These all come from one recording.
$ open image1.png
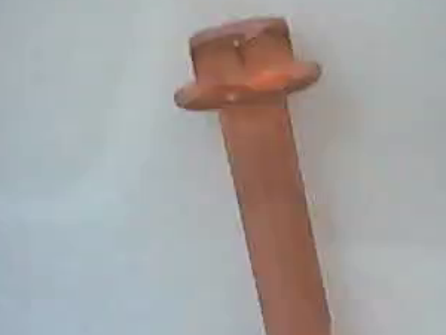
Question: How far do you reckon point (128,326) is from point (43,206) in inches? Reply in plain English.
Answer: ~1.7 inches

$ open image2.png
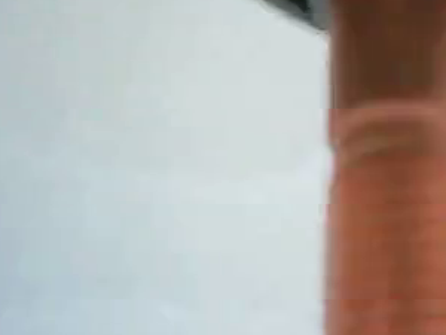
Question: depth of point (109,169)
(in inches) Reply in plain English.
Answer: Depth: 7.3 inches.

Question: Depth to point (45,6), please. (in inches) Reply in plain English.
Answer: Point (45,6) sits about 6.3 inches away.

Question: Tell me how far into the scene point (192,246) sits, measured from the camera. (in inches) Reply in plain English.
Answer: 7.8 inches from the camera.

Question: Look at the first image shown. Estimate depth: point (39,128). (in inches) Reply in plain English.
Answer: Roughly 8.1 inches.

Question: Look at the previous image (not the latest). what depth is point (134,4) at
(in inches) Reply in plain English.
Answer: Depth: 8.3 inches.

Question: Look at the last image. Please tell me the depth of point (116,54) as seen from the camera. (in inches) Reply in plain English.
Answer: That's 6.6 inches.

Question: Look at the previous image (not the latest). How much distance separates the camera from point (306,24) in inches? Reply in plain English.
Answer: The camera is 8.4 inches from point (306,24).

